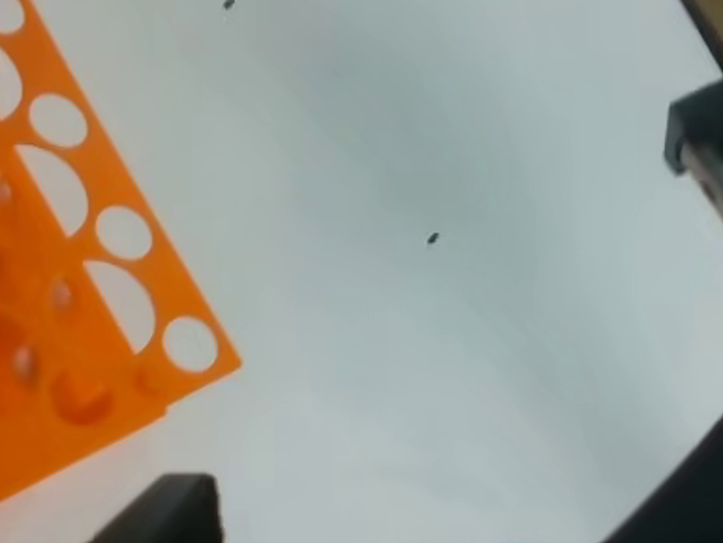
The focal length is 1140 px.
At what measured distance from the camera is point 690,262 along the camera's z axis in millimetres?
572

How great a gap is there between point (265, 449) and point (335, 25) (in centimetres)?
19.4

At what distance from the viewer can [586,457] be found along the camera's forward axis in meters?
0.47

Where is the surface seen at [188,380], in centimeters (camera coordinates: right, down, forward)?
(-4.8, 3.1, 32.7)

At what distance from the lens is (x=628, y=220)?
55.3cm

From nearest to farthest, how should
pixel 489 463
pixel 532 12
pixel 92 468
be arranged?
1. pixel 92 468
2. pixel 489 463
3. pixel 532 12

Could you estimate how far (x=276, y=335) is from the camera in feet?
1.31

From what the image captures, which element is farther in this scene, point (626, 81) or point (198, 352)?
point (626, 81)

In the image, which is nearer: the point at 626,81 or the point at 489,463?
the point at 489,463

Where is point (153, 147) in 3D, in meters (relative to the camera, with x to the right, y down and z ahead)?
(-0.071, -0.043, 0.402)

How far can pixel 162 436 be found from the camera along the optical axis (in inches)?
14.15

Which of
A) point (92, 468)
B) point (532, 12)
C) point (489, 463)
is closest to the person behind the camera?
point (92, 468)

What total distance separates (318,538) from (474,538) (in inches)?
2.67

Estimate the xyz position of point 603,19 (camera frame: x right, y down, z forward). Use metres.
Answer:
(0.132, -0.138, 0.617)

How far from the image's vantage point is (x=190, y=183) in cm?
40.5

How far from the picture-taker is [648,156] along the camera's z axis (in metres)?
0.59

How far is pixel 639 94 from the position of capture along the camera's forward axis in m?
0.61

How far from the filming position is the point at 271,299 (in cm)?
40.5

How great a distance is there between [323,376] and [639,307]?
0.19 m

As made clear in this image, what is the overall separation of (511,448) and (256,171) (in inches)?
5.71

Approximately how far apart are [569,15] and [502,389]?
0.24m

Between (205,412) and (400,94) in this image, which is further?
(400,94)

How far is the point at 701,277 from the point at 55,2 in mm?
339
